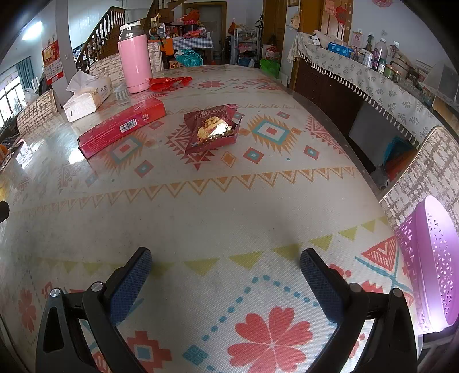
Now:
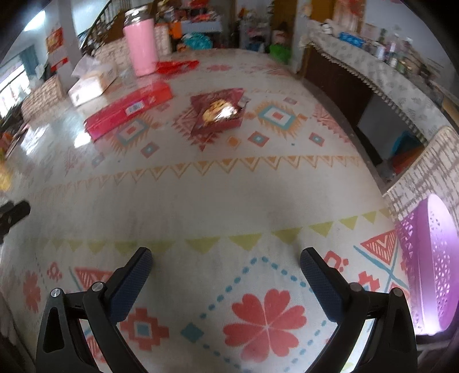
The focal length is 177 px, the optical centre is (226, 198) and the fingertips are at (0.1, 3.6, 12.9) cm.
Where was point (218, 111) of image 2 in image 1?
[212, 128]
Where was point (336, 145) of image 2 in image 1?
[331, 157]
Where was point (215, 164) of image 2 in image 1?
[211, 182]
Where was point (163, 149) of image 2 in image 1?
[157, 167]
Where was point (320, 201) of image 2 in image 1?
[318, 215]
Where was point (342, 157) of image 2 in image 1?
[338, 169]
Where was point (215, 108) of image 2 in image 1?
[209, 125]
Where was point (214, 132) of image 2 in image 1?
[209, 150]
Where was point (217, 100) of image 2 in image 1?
[211, 117]
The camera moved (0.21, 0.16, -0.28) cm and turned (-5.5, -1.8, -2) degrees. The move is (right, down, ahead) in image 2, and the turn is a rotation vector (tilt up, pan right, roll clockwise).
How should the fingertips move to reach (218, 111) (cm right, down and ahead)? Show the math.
Match in image 1: (212, 128)
Lens distortion: small
Without the rotation = (212, 128) rotated by (5.5, 1.8, 2) degrees = (220, 107)
Shift in y = 107 − 111 = -4 px, too small to triangulate
Depth ≈ 14.9 cm
Right of the camera ≈ -0.8 cm
Down from the camera ≈ -8.1 cm
From the fingertips = (right, down, depth) − fingertips = (-0.8, -8.1, 14.9) − (0.1, 3.6, 12.9) = (-0.9, -11.7, 2.0) cm
Is that point where the fingertips would close? no
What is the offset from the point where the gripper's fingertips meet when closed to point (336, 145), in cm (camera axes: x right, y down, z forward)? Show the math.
Match in image 1: (331, 157)
Lens distortion: too large to triangulate
Depth ≈ 17.4 cm
Right of the camera ≈ 13.2 cm
Down from the camera ≈ -6.3 cm
From the fingertips = (right, down, depth) − fingertips = (13.2, -6.3, 17.4) − (0.1, 3.6, 12.9) = (13.1, -9.9, 4.5) cm
Is that point where the fingertips would close? no
